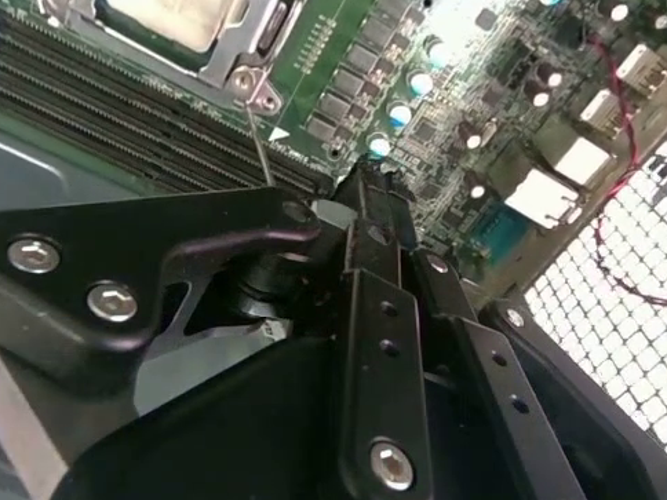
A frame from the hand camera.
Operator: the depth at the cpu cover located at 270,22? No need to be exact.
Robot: Estimated at 19 centimetres.
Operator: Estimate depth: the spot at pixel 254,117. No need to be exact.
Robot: I'd say 21 centimetres.
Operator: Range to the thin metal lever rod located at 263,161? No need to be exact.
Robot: I'd estimate 22 centimetres.
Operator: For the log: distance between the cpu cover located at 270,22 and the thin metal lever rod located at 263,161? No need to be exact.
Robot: Roughly 5 centimetres in a straight line.
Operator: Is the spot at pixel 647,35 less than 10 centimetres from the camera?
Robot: No.
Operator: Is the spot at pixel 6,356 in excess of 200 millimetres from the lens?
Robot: No.
